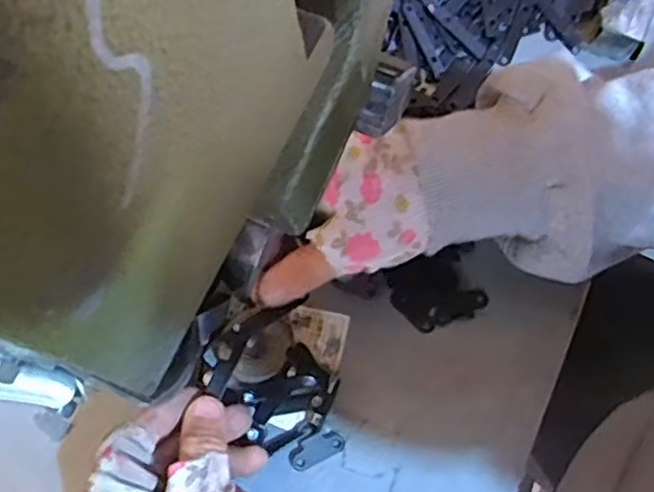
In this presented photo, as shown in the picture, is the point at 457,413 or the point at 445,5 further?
the point at 445,5

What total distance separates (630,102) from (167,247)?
10.28 inches

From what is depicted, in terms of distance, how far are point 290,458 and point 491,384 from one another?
0.114 metres

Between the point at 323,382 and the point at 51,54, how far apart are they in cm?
30.7

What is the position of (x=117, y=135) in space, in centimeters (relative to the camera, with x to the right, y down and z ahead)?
(-2.9, -1.5, 9.5)

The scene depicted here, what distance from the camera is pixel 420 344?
37.4cm

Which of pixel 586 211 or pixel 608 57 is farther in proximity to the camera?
pixel 608 57

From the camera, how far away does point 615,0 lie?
16.12 inches

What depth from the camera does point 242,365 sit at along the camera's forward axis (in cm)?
36.2

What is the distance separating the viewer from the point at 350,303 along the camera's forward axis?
15.05 inches

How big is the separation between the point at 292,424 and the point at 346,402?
0.103ft

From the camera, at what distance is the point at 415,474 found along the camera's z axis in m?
0.350

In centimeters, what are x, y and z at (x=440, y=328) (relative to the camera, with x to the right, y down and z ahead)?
(6.3, 4.6, 37.4)

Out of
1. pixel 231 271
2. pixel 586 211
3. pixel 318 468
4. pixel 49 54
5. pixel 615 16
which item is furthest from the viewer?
pixel 615 16

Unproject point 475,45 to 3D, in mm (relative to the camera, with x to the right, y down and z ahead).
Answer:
(93, -126, 427)

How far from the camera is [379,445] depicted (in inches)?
14.05

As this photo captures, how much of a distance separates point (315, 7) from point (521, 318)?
0.243 metres

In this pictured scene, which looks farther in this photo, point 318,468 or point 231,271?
point 318,468

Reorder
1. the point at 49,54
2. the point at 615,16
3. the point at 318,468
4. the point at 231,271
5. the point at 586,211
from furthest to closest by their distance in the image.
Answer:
the point at 615,16, the point at 318,468, the point at 586,211, the point at 231,271, the point at 49,54

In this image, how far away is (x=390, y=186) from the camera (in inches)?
11.59

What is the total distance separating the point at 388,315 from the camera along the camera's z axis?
0.380m

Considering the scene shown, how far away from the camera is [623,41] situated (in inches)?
16.03

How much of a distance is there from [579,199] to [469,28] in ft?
0.605
